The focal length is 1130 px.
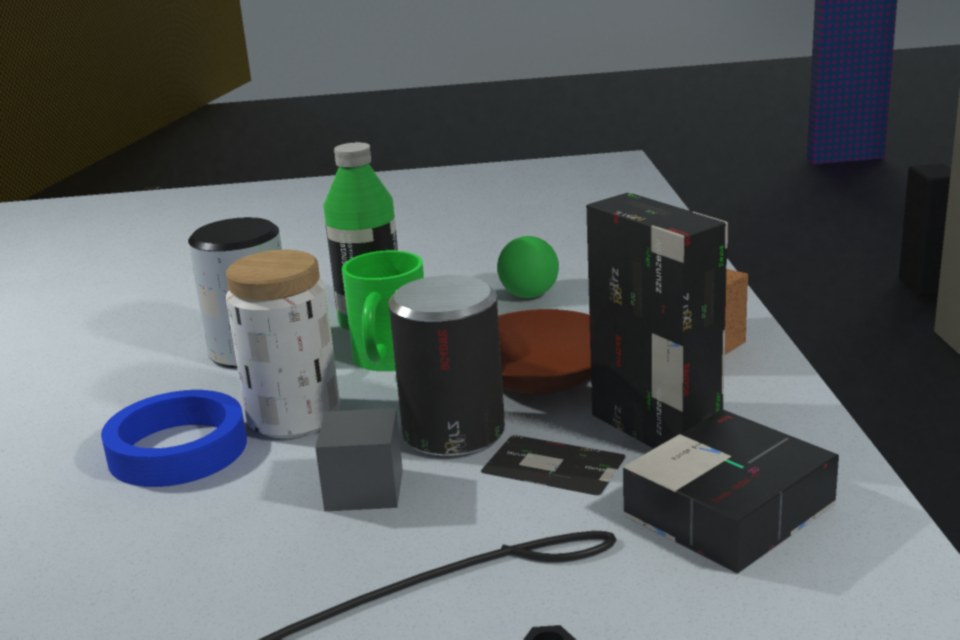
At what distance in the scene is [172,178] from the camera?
13.243 feet

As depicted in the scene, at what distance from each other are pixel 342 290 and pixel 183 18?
14.175 ft

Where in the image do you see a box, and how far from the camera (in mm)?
(730, 488), 658 mm

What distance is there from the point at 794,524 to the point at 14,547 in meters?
0.485

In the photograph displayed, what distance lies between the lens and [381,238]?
96.4 centimetres

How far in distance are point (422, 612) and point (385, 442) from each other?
0.122 m

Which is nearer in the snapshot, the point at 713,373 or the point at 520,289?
the point at 713,373

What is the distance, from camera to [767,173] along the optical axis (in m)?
3.628

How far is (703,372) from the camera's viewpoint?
739mm

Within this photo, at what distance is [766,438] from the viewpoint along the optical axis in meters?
0.708

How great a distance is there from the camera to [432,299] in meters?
0.760

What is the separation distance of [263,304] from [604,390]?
0.247 metres

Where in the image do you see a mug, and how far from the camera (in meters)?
(375, 303), 0.871 meters

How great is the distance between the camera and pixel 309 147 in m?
4.316

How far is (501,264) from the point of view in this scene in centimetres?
101.7

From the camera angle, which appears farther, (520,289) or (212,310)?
(520,289)

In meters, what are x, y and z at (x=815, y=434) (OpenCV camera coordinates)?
(0.232, 0.079, 0.780)

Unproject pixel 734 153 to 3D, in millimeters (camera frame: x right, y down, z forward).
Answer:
(871, -570, 3864)

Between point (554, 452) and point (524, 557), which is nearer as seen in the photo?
point (524, 557)
